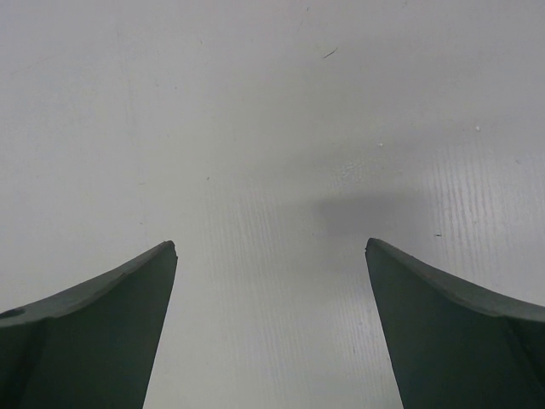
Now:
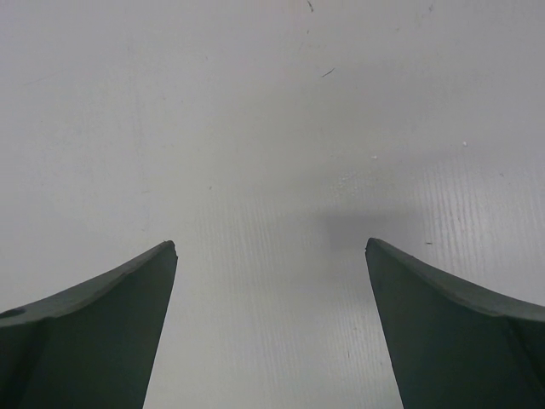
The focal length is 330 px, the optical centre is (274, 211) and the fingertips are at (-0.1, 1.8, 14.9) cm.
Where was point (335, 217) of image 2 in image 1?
[338, 206]
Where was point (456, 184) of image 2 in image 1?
[467, 172]
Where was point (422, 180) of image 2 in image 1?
[432, 168]
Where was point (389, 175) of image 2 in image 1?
[396, 162]
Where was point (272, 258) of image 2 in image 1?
[274, 250]
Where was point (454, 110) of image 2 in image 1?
[465, 91]
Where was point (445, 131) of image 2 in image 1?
[456, 115]
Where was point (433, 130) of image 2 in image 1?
[443, 114]
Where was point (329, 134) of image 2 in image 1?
[332, 119]
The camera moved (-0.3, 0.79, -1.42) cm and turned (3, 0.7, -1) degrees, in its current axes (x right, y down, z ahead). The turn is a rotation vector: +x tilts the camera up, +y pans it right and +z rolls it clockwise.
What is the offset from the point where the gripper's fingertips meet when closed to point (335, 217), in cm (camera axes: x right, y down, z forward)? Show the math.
Match in image 1: (338, 206)
Lens distortion: small
Without the rotation = (338, 206) rotated by (-3, -0.7, 1) degrees = (334, 224)
Parallax in y = 224 − 217 = 7 px, too small to triangulate
Depth by eye ≈ 29.9 cm
Right of the camera = (x − centre x) × depth ÷ focal length = (335 − 274) × 29.9 ÷ 330 = 5.5 cm
Down from the camera = (y − centre y) × depth ÷ focal length = (217 − 211) × 29.9 ÷ 330 = 0.5 cm
Offset = (right, down, depth) − fingertips = (5.5, 0.5, 29.9) − (-0.1, 1.8, 14.9) = (5.6, -1.3, 15.0) cm
Between the fingers? no
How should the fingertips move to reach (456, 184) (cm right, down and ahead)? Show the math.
Match in image 1: (467, 172)
Lens distortion: small
Without the rotation = (467, 172) rotated by (-3, -0.7, 1) degrees = (461, 193)
Parallax in y = 193 − 184 = 9 px, too small to triangulate
Depth by eye ≈ 26.6 cm
Right of the camera = (x − centre x) × depth ÷ focal length = (456 − 274) × 26.6 ÷ 330 = 14.7 cm
Down from the camera = (y − centre y) × depth ÷ focal length = (184 − 211) × 26.6 ÷ 330 = -2.2 cm
Offset = (right, down, depth) − fingertips = (14.7, -2.2, 26.6) − (-0.1, 1.8, 14.9) = (14.8, -4.0, 11.7) cm
Between the fingers? no
